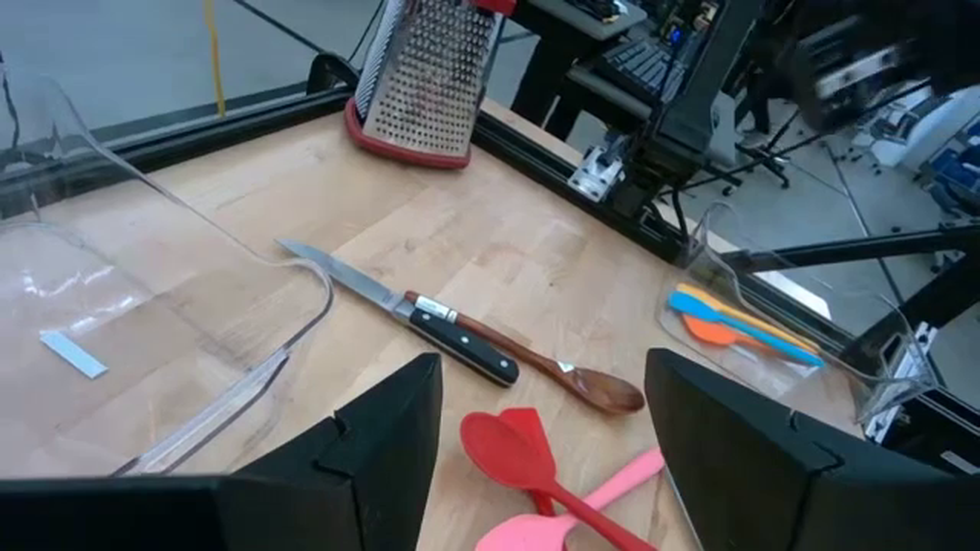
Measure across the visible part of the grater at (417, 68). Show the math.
Physical size ≈ 12.8 cm
Edge pixels: (368, 54), (483, 87)
Size in the image = √((483 - 368)² + (87 - 54)²) = 120 px
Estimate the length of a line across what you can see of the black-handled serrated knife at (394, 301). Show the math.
Physical size ≈ 20.8 cm
Edge pixels: (303, 243), (516, 379)
Size in the image = √((516 - 303)² + (379 - 243)²) = 253 px
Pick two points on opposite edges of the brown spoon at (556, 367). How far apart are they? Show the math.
Physical size ≈ 21.9 cm
Edge pixels: (406, 292), (638, 408)
Size in the image = √((638 - 406)² + (408 - 292)²) = 259 px
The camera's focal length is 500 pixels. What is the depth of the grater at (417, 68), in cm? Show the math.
Depth = focal length × physical size / size in the image = 500 × 12.8 / 120 = 53.3 cm
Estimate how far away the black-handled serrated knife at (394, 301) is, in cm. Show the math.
Depth = focal length × physical size / size in the image = 500 × 20.8 / 253 = 41.1 cm
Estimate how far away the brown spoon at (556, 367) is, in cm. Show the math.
Depth = focal length × physical size / size in the image = 500 × 21.9 / 259 = 42.3 cm
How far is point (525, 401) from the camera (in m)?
0.394
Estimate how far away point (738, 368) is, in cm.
54.2
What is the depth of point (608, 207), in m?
0.667
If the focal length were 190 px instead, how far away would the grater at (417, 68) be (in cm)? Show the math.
Depth = focal length × physical size / size in the image = 190 × 12.8 / 120 = 20.3 cm
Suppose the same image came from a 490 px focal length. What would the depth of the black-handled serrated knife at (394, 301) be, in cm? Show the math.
Depth = focal length × physical size / size in the image = 490 × 20.8 / 253 = 40.3 cm
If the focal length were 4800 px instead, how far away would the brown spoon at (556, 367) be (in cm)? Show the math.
Depth = focal length × physical size / size in the image = 4800 × 21.9 / 259 = 405.9 cm
